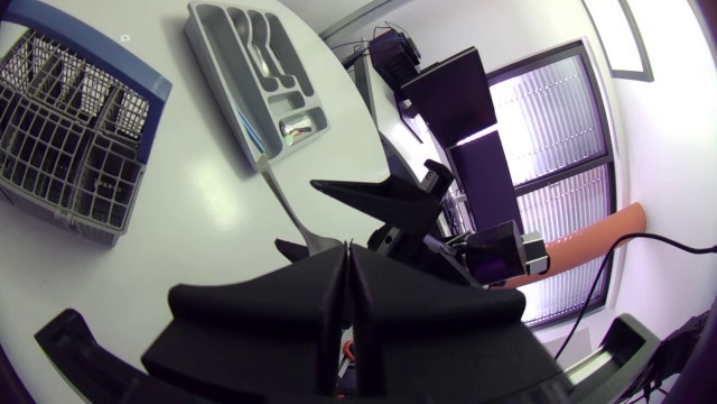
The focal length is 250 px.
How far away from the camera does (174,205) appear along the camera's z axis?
0.282m

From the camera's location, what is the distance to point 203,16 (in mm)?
367

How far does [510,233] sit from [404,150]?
3.556 feet

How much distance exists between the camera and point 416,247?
18.2 centimetres

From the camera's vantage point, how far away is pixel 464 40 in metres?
1.713

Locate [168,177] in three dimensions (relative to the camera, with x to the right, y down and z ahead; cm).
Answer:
(-24.6, -0.7, 28.6)

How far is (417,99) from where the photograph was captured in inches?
50.07

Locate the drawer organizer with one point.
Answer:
[230,84]

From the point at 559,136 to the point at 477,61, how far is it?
1749 millimetres

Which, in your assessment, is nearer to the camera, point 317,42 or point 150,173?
point 150,173

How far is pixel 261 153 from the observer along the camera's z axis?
0.449 meters

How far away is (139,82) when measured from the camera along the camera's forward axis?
0.100 meters

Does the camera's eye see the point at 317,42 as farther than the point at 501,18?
No

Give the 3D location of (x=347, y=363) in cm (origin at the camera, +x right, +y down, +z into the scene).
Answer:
(0.0, 32.6, 37.8)

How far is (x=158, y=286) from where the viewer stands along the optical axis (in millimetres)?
226

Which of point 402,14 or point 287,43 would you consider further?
point 402,14

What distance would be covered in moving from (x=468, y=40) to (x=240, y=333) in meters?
2.301

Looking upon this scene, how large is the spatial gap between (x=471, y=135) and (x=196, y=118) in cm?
163.9
